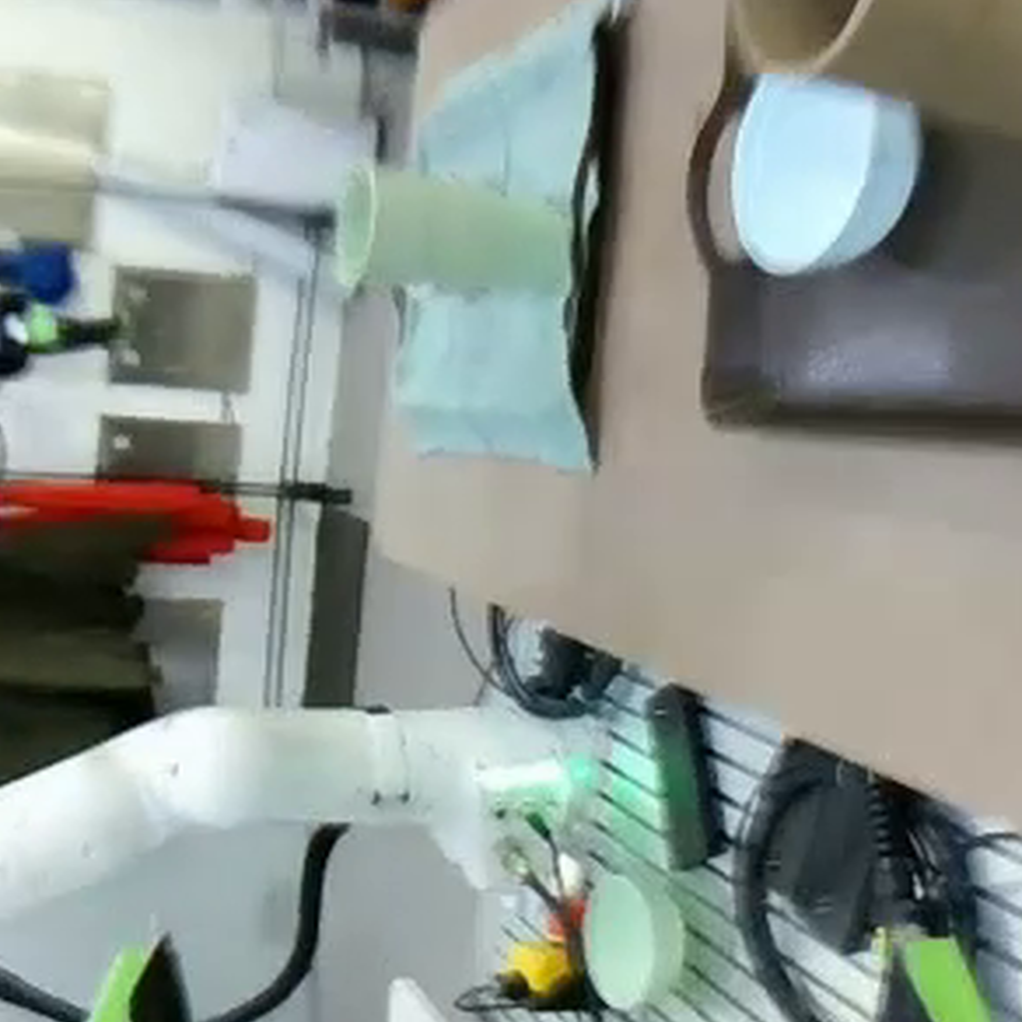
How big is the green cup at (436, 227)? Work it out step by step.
True size ≈ 17.0 cm
Endpoints: (337, 224), (568, 232)
Size in pixels = √((568 − 337)² + (232 − 224)²) = 231 px
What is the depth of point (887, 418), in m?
0.579
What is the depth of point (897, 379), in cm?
58.8
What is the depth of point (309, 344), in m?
4.584
